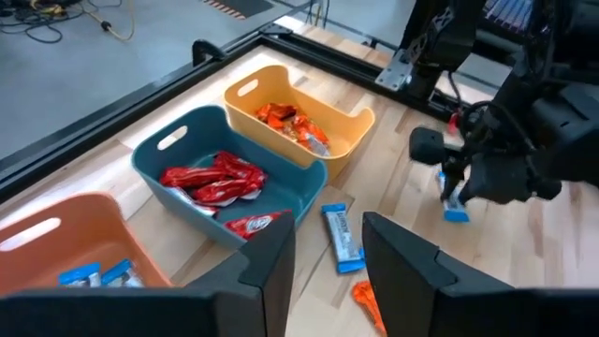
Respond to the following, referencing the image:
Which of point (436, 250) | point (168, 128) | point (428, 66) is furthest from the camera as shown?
point (428, 66)

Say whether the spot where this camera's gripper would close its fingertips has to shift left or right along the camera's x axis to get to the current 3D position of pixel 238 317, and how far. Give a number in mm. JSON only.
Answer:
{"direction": "left", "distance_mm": 19}

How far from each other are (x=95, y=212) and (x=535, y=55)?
46.2 cm

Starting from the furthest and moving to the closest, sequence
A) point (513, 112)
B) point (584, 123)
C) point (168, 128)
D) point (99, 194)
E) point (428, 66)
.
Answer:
point (428, 66) > point (168, 128) > point (513, 112) > point (99, 194) > point (584, 123)

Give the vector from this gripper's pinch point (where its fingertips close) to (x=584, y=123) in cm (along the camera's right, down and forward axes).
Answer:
(22.9, -6.0, 14.4)

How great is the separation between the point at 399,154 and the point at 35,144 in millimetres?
1803

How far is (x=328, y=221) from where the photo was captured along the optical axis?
0.395 m

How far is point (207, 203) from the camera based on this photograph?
38.2 centimetres

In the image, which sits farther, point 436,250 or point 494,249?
point 494,249

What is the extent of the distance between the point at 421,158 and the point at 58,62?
245.1 centimetres

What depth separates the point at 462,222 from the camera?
1.447ft

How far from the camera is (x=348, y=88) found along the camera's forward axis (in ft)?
2.072

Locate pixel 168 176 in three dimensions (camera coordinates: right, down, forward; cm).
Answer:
(-16.8, 0.6, 37.8)

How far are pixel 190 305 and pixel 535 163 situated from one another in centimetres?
33.9

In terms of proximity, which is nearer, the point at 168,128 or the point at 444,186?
the point at 168,128

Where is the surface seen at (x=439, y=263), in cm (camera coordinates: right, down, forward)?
(3.1, 2.1, 6.7)

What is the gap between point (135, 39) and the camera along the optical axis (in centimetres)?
228.2

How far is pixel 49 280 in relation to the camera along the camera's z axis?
1.003 ft

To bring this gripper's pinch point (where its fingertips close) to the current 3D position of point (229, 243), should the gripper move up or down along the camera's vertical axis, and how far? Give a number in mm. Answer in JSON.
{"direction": "down", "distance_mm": 59}

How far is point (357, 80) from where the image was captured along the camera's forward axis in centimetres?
64.1

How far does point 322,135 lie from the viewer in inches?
19.19

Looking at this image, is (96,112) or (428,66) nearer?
(428,66)

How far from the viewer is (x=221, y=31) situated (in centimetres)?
255.4

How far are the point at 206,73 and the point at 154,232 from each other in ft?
1.119

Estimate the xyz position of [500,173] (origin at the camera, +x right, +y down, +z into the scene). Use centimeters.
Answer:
(22.8, 0.3, 34.6)

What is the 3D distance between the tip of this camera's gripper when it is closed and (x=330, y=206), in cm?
30.3

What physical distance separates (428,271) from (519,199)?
367 mm
